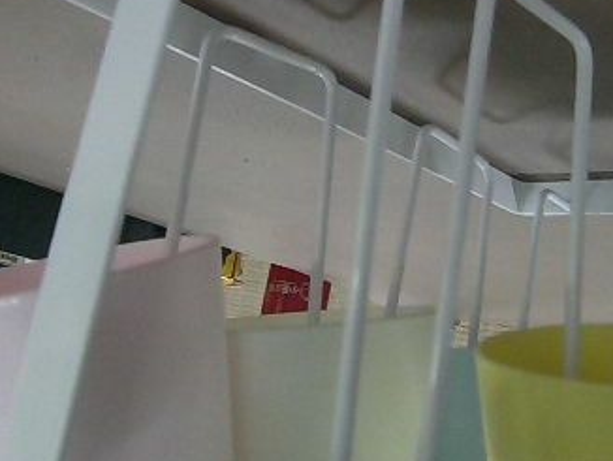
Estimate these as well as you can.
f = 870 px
What is the depth value of the spot at pixel 354,63? Say it as you would aloud.
=> two hundred sixty-six millimetres
How far is the spot at pixel 38,53 from where the picture was taken? Say it as you would aloud.
=> three hundred fifteen millimetres
Distance of the spot at pixel 401,394 from the lens? Say it as you would aloud.
=> two hundred thirty-two millimetres
Let me know the depth of the spot at pixel 44,166. Say it as you would aloud.
=> five hundred twenty-four millimetres
What depth does the camera see the spot at pixel 234,339 at? Say it as you would aloud.
=> two hundred twenty millimetres
distance camera the spot at pixel 461,239
Say it as you would aloud.
=> one hundred sixty-three millimetres
